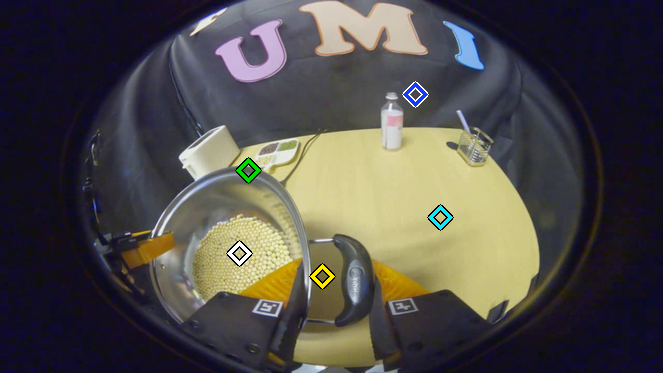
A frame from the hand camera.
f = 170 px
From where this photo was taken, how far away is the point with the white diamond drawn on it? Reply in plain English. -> The point with the white diamond drawn on it has a depth from the camera of 18.0 centimeters.
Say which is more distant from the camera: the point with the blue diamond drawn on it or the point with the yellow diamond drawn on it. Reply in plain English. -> Ranking the point with the blue diamond drawn on it and the point with the yellow diamond drawn on it by depth, the farther comes out as the point with the blue diamond drawn on it.
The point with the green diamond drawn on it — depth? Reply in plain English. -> Looking through the camera, the point with the green diamond drawn on it is about 16.8 centimeters away.
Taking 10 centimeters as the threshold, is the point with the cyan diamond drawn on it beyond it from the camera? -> Yep.
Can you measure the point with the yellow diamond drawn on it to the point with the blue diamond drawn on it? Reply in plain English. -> The direct distance between the point with the yellow diamond drawn on it and the point with the blue diamond drawn on it works out to 67.4 centimeters.
